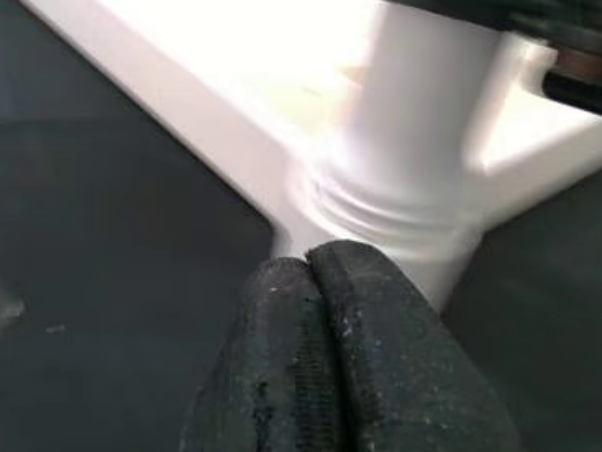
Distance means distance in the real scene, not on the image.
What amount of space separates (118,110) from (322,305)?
0.743 ft

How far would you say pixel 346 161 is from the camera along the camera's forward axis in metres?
0.18

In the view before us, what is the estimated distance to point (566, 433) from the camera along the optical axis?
196mm

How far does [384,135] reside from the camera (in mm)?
174

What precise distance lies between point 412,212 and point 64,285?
0.342 ft

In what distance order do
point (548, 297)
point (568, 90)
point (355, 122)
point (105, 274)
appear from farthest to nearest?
point (548, 297)
point (105, 274)
point (355, 122)
point (568, 90)

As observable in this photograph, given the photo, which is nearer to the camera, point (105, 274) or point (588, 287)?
point (105, 274)

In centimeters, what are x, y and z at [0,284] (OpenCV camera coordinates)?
(-8.8, 1.7, 19.3)

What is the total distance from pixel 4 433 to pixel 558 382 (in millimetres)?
159

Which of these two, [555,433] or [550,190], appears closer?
[555,433]

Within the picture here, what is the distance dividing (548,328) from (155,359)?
0.13 meters

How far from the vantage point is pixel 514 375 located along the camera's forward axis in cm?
20.8

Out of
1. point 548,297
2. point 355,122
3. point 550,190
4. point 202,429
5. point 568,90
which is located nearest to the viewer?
point 202,429

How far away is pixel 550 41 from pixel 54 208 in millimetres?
165

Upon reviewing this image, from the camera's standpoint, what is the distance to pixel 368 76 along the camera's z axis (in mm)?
173

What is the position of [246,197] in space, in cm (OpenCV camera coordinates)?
(-2.0, -1.1, 25.5)

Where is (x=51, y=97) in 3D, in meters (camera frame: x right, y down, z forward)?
(-0.106, -0.055, 0.280)

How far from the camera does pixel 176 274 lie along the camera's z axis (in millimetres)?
212

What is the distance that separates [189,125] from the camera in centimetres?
27.0

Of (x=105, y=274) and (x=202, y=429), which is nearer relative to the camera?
(x=202, y=429)

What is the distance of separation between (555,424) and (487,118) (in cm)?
9.1

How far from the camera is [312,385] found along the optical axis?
0.218 feet

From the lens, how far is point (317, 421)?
0.207 feet
